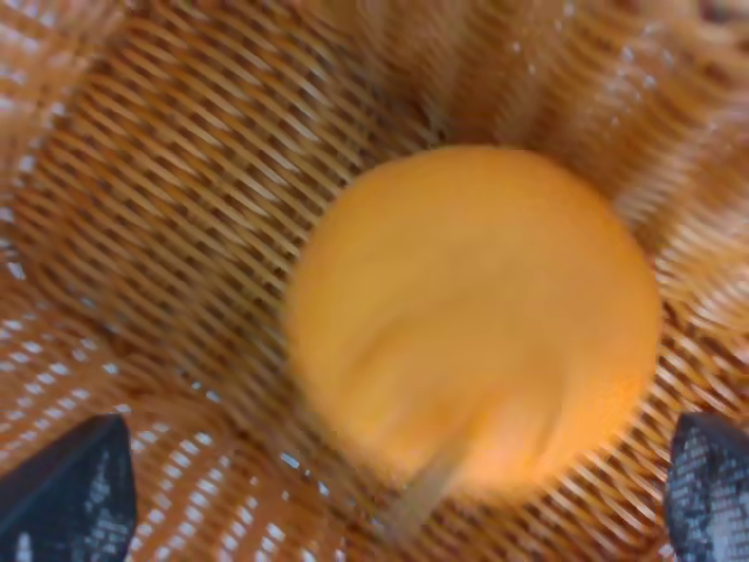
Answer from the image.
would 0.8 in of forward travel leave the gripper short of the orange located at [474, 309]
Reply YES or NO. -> YES
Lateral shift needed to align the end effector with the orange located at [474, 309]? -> Around 2.0 cm to the right.
